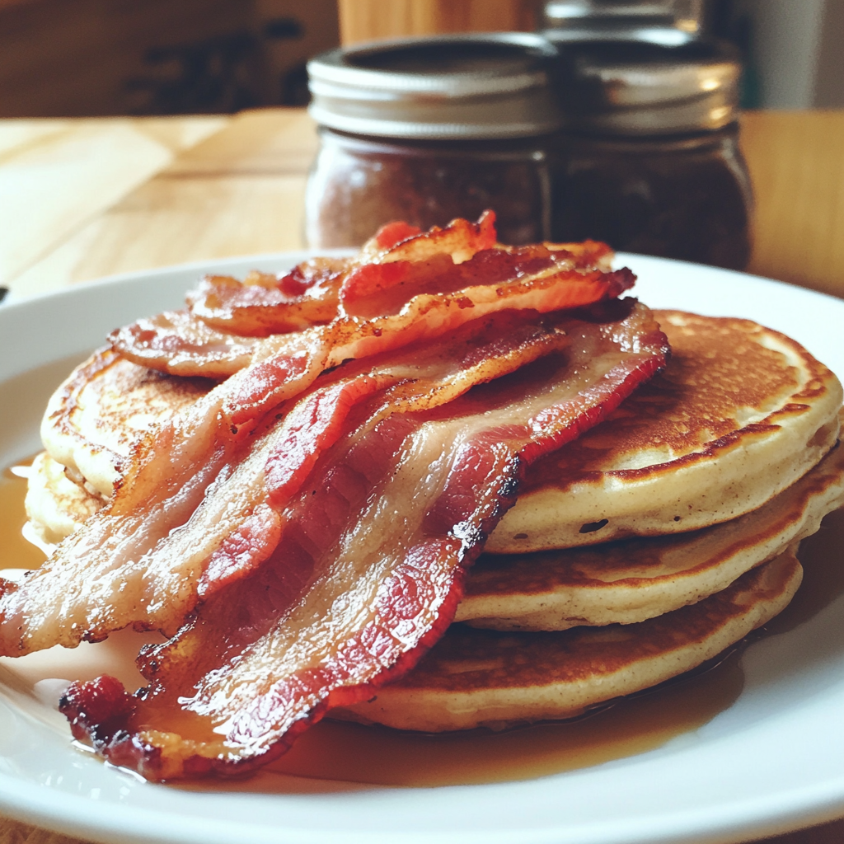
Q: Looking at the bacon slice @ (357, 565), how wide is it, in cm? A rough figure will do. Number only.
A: 4
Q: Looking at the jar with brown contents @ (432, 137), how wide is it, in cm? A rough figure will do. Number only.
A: 8
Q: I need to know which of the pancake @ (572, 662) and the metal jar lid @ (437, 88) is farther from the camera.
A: metal jar lid
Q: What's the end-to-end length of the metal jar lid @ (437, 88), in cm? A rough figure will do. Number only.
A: 8
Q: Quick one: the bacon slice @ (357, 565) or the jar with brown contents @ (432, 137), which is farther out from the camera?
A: jar with brown contents
